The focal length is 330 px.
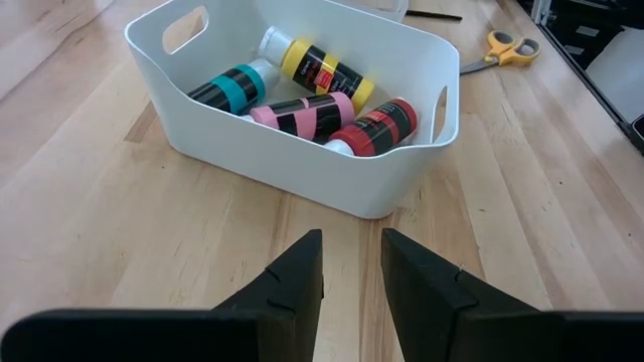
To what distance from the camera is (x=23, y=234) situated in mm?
178

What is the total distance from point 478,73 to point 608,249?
9.37 inches

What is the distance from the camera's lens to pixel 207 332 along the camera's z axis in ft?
0.116

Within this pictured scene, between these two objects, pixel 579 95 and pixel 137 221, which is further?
pixel 579 95

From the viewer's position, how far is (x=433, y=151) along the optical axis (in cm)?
16.9

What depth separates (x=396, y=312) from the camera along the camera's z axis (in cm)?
9.3

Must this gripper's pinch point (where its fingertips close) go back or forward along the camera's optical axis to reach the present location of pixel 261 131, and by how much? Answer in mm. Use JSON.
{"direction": "forward", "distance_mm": 74}

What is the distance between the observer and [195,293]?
0.175m

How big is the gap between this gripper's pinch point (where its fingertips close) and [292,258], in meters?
0.034

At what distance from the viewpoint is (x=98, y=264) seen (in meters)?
0.175

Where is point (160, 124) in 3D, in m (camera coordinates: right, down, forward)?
(-0.126, -0.046, 0.248)

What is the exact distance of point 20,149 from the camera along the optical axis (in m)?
0.212

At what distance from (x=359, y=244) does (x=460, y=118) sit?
7.57 inches

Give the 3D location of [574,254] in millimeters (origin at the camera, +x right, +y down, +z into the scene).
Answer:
(185, 53, 239)

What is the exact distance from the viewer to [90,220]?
0.190m

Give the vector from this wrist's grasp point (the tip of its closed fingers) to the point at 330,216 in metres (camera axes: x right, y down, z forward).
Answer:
(-0.006, 0.003, 0.112)

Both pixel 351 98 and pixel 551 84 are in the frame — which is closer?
pixel 351 98

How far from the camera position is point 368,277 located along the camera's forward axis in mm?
199

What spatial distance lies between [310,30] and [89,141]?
18.6cm

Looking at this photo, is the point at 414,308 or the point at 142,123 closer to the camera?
the point at 414,308

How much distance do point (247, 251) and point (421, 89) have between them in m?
0.184

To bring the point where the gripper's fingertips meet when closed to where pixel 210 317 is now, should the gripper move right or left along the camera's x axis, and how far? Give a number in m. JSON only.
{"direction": "left", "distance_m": 0.022}

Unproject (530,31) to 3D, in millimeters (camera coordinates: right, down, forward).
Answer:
(335, -248, 524)

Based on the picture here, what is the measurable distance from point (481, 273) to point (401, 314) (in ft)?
0.512

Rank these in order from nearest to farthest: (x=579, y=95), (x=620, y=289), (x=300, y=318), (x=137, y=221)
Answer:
1. (x=300, y=318)
2. (x=137, y=221)
3. (x=620, y=289)
4. (x=579, y=95)

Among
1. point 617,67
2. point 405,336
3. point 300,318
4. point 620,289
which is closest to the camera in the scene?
point 300,318

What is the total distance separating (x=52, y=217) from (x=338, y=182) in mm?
167
